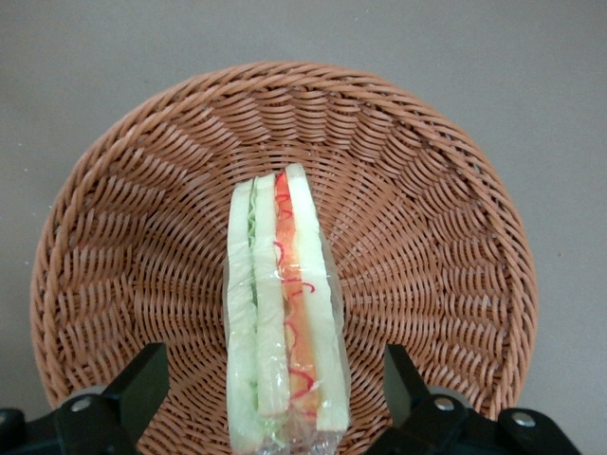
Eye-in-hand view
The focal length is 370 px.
Question: Does the photo show a wrapped sandwich?
Answer: Yes.

Question: At which pixel can you see the wicker basket, and how far away, in cm?
Answer: (x=431, y=224), 25.1 cm

Question: From the camera, how far is the spot at (x=244, y=262), in cm?
Answer: Looks like 18.8 cm.

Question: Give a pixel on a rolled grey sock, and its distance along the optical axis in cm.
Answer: I'd need a view that shows the rolled grey sock, and this one doesn't.

